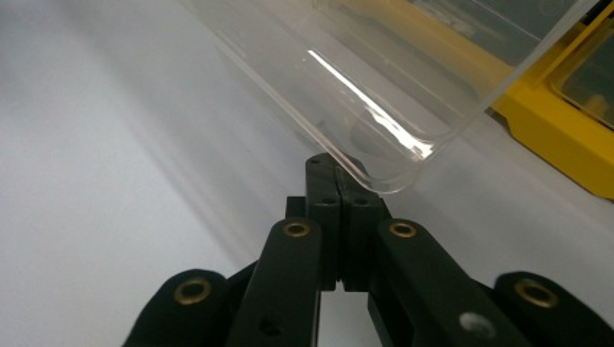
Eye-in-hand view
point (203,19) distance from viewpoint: 22 centimeters
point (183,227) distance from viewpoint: 16 centimeters
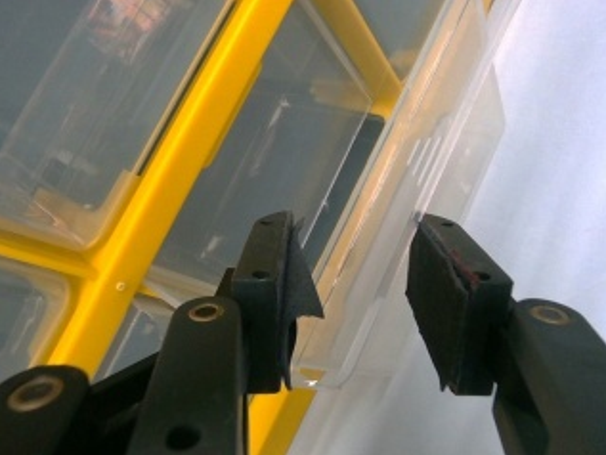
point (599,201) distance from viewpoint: 16 centimeters
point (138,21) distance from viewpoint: 11 centimeters
